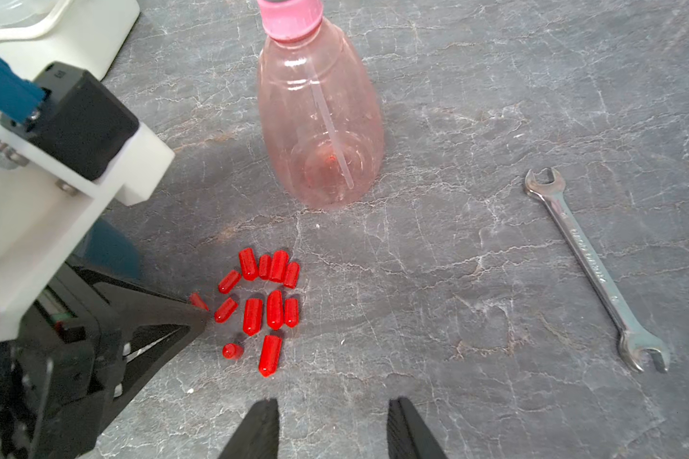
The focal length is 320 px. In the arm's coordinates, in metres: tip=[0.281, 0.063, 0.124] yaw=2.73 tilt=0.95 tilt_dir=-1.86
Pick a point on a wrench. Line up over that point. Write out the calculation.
Wrench: pixel (636, 341)
Where the gripper would land: (363, 421)
Gap right in the image ≈ 0.160 m
Gap up in the image ≈ 0.040 m
Image right, in the arm's axes = (cos(yaw), sin(yaw)) = (cos(2.73), sin(2.73)) = (-0.916, 0.400)
Image up, in the arm's axes = (-sin(yaw), cos(yaw)) = (-0.400, -0.916)
Move = gap right × image right + gap up × image up = 0.160 × (-0.916, 0.400) + 0.040 × (-0.400, -0.916) = (-0.163, 0.027) m
New position = tip + move = (0.281, 0.063) + (-0.163, 0.027) = (0.118, 0.090) m
Length of the move = √((-0.163)² + 0.027²) = 0.165 m
Lined up to begin with (within 0.02 m)? 0.165 ≥ 0.02, so no
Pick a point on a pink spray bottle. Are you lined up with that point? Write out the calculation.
Pink spray bottle: pixel (317, 97)
Where the gripper would land: (363, 421)
Gap right in the image ≈ -0.014 m
Gap up in the image ≈ 0.152 m
Image right, in the arm's axes = (cos(yaw), sin(yaw)) = (cos(2.73), sin(2.73)) = (-0.916, 0.400)
Image up, in the arm's axes = (-sin(yaw), cos(yaw)) = (-0.400, -0.916)
Move = gap right × image right + gap up × image up = -0.014 × (-0.916, 0.400) + 0.152 × (-0.400, -0.916) = (-0.048, -0.145) m
New position = tip + move = (0.281, 0.063) + (-0.048, -0.145) = (0.233, -0.082) m
Length of the move = √((-0.048)² + (-0.145)²) = 0.153 m
Lined up (within 0.02 m)? 0.153 ≥ 0.02, so no
